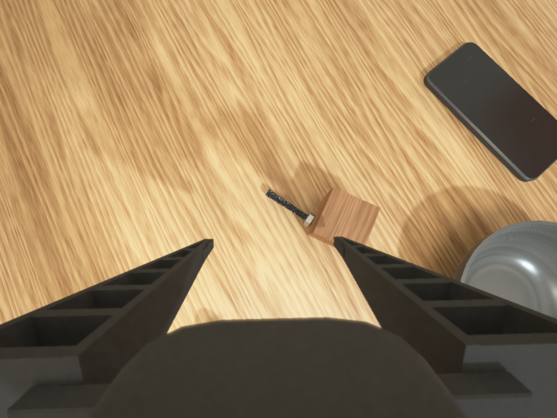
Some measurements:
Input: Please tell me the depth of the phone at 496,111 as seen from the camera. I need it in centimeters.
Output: About 23.3 cm
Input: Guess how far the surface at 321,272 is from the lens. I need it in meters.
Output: About 0.216 m
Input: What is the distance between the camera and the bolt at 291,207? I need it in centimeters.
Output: About 21.6 cm
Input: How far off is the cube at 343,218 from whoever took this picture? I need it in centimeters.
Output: About 18.2 cm
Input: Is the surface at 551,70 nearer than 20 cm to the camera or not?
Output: No
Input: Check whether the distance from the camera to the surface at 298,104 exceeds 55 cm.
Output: No
